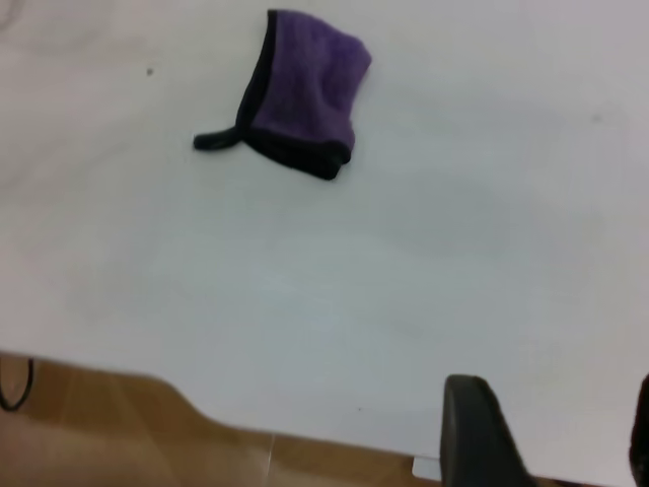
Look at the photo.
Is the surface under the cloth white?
Yes, it's white.

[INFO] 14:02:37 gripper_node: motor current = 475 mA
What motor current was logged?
475 mA

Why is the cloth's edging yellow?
It isn't yellow; the edging is black.

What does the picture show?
A folded purple cloth with black edging lies on a white surface, with dark gripper fingers at the lower right and a brown floor below.

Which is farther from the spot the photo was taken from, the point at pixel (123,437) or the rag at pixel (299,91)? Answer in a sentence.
Between the point at pixel (123,437) and the rag at pixel (299,91), the more distant from the lens is the point at pixel (123,437).

